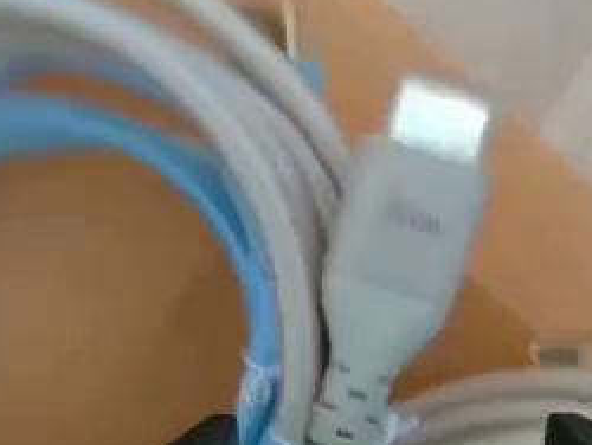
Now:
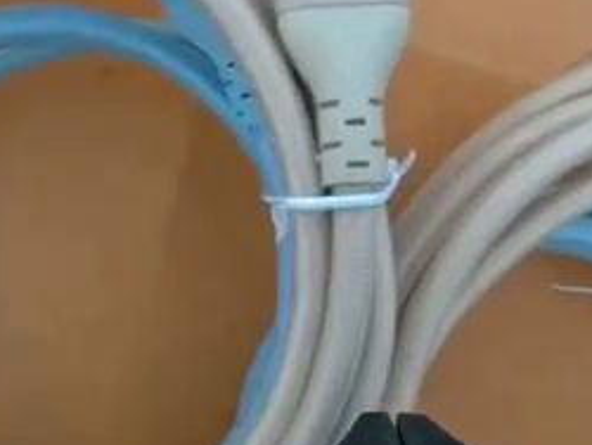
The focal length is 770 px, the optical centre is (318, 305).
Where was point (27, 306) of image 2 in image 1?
[11, 350]
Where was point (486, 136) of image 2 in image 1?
[458, 398]
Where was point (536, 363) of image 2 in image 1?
out of view
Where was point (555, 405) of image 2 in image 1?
out of view
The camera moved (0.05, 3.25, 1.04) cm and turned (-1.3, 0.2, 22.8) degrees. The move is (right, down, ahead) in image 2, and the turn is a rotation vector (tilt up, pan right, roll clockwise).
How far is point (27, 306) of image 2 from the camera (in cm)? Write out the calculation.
In image 1: (11, 350)
Lens distortion: small
With the camera's turn undone = (11, 350) rotated by (1.3, -0.2, -22.8) degrees = (47, 449)
Shift in y = 449 - 306 = 143 px
Pixels from centre = 449 - 305 = 144 px
Depth = (focal length * move down - pixels from centre * move ahead) / shift = (770 * 3.25 - 144 * 1.04) / 143 = (2502.5 - 149.76) / 143 = 2352.74 / 143 = 16.5 cm
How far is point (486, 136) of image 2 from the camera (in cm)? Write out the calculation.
In image 1: (458, 398)
Lens distortion: small
With the camera's turn undone = (458, 398) rotated by (1.3, -0.2, -22.8) degrees = (477, 320)
Shift in y = 320 - 136 = 184 px
Pixels from centre = 320 - 305 = 15 px
Depth = (focal length * move down - pixels from centre * move ahead) / shift = (770 * 3.25 - 15 * 1.04) / 184 = (2502.5 - 15.6) / 184 = 2486.9 / 184 = 13.5 cm
